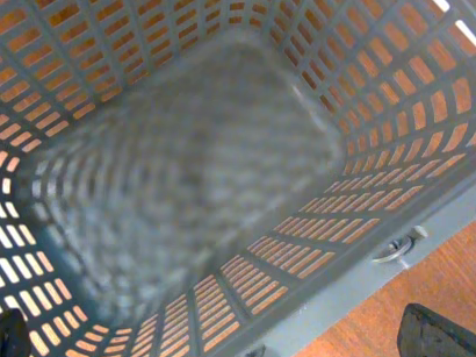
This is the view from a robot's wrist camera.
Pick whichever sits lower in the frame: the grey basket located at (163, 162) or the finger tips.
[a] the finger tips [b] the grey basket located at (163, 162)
a
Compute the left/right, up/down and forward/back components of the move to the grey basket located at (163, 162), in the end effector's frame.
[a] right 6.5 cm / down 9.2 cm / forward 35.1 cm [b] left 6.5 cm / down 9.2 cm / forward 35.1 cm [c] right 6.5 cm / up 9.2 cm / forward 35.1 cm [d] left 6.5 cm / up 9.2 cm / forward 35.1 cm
b
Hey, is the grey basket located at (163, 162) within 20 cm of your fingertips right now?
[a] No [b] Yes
a
